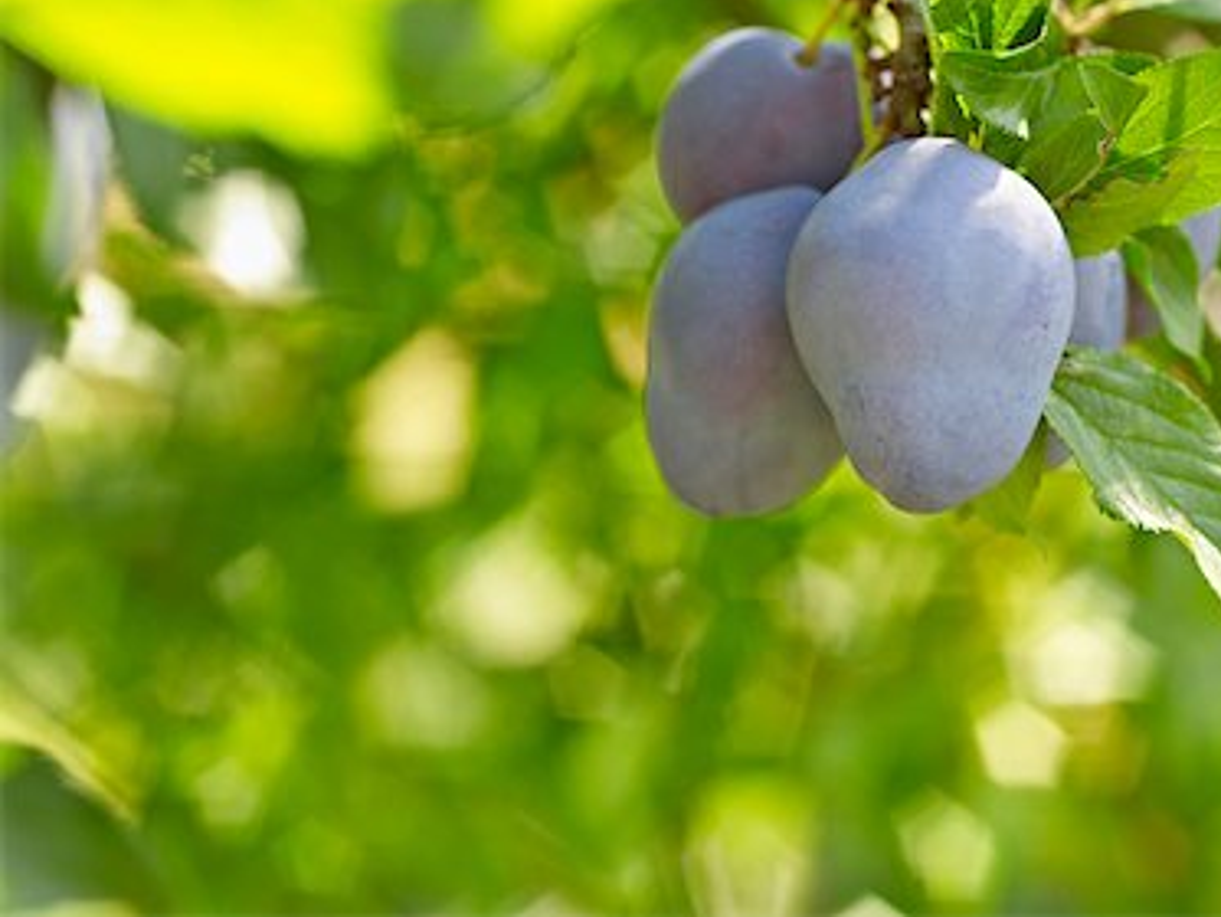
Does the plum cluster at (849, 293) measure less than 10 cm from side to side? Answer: yes
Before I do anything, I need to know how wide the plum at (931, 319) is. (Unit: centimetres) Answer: 3.6 cm or so.
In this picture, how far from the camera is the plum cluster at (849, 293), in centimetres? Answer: Looks like 45.2 cm.
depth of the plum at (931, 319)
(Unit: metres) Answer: Looks like 0.450 m.
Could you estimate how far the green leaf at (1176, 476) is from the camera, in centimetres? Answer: Around 46.8 cm.
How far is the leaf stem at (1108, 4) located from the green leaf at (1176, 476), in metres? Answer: Roughly 0.102 m.
